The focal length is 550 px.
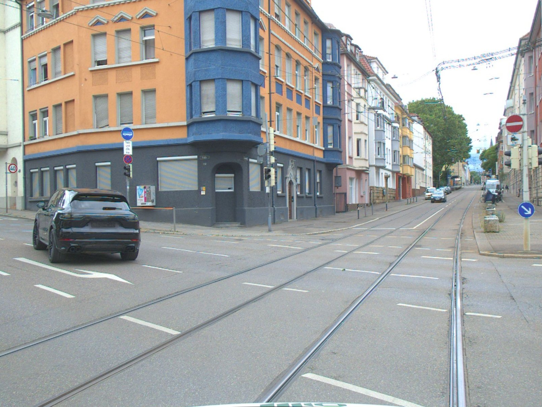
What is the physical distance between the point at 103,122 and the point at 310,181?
15731 mm

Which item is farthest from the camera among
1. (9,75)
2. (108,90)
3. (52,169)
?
(9,75)

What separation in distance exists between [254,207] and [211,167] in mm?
3305

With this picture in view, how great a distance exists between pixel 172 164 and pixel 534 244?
18533 millimetres

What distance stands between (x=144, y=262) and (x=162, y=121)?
17.1 metres

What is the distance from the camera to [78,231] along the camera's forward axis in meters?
11.7

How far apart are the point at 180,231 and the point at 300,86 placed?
57.3 feet

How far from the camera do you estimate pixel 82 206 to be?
1186cm

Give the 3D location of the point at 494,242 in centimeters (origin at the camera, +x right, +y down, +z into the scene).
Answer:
(736, 123, 1799)

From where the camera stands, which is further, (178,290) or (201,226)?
(201,226)

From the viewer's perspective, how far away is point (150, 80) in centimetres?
2944

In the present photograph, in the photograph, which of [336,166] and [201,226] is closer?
[201,226]

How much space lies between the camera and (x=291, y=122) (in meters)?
36.6

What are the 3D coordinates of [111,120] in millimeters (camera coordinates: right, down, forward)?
(-8818, -4369, 30382)

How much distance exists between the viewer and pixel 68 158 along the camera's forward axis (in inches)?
1276

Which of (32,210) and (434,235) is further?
(32,210)

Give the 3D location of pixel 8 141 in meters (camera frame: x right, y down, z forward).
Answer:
(-17.98, -4.05, 37.66)

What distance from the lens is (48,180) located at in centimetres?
3459

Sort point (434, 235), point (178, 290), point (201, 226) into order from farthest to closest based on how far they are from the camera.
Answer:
1. point (201, 226)
2. point (434, 235)
3. point (178, 290)

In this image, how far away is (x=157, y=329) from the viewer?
6800 mm

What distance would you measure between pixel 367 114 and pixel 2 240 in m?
48.2

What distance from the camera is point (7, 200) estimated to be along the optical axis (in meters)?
38.1

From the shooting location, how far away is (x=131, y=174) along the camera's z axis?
83.9 feet
